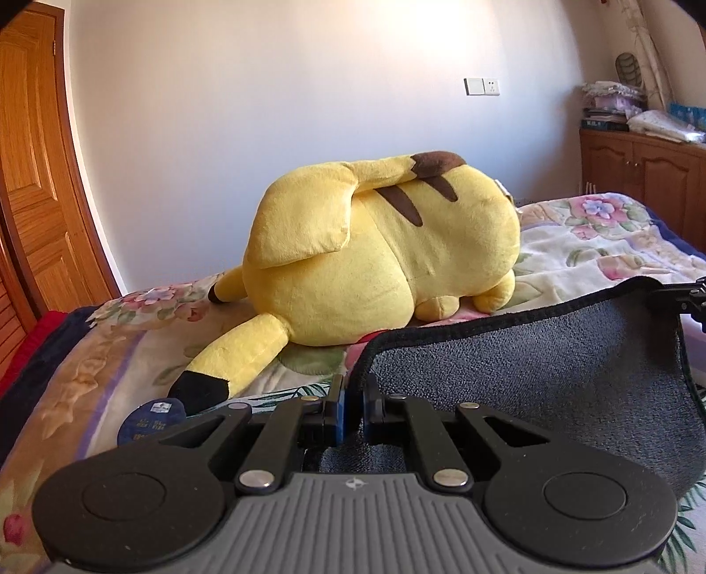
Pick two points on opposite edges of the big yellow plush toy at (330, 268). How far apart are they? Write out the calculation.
Physical size ~ 22.5 cm
Edge pixels: (297, 169), (355, 341)
Apparent size = sqrt((355 - 297)**2 + (341 - 169)**2) = 182 px
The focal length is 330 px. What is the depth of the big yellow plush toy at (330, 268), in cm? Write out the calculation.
Distance = focal length * physical size / apparent size = 330 * 22.5 / 182 = 40.8 cm
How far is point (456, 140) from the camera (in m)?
1.291
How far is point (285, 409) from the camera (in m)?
0.094
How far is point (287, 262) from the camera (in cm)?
34.5
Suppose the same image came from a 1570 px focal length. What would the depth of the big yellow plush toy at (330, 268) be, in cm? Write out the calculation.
Distance = focal length * physical size / apparent size = 1570 * 22.5 / 182 = 194.1 cm
